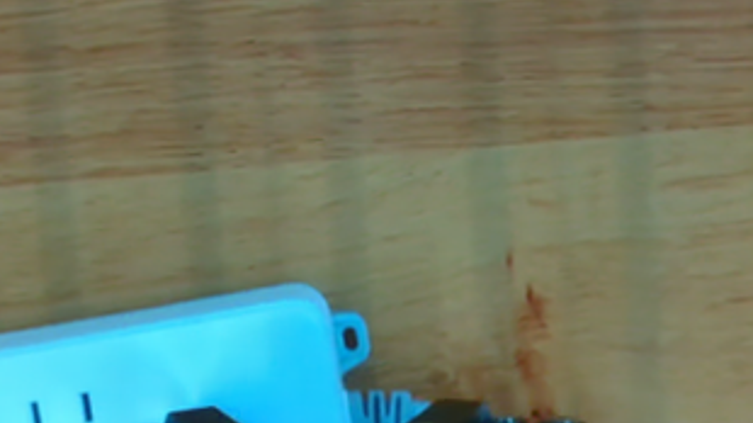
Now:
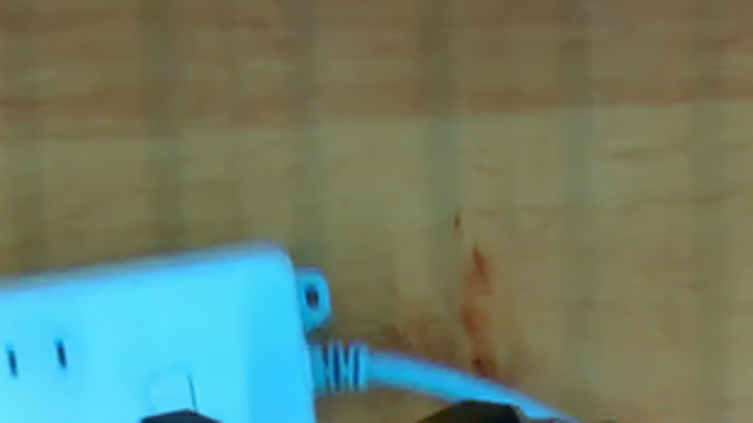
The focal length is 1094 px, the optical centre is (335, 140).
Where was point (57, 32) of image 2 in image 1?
[82, 66]
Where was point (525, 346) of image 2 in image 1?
[585, 389]
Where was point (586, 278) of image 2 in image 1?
[649, 315]
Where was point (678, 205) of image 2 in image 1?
[748, 235]
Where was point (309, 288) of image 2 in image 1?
[347, 329]
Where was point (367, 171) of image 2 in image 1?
[411, 204]
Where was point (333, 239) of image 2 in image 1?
[376, 277]
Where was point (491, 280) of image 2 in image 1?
[548, 322]
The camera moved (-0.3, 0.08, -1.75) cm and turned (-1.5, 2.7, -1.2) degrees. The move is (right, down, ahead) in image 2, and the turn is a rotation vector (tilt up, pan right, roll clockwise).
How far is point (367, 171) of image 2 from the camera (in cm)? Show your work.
Match in image 1: (411, 204)
Lens distortion: small
Without the rotation = (411, 204) rotated by (1.5, -2.7, 1.2) degrees = (358, 176)
Disparity in x = 358 − 367 = -9 px, too small to triangulate
Depth by eye ≈ 32.1 cm
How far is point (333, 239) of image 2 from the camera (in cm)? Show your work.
Match in image 1: (376, 277)
Lens distortion: small
Without the rotation = (376, 277) rotated by (1.5, -2.7, 1.2) degrees = (322, 248)
Disparity in x = 322 − 333 = -11 px
Pixels from centre = 322 − 335 = -13 px
Depth = (focal length × move right − pixels from centre × move ahead) ÷ disparity = (1094 × (-0.3) − (-13) × (-1.75)) ÷ (-11) = (-328.2 − 22.75) ÷ (-11) = -350.95 ÷ (-11) = 31.9 cm
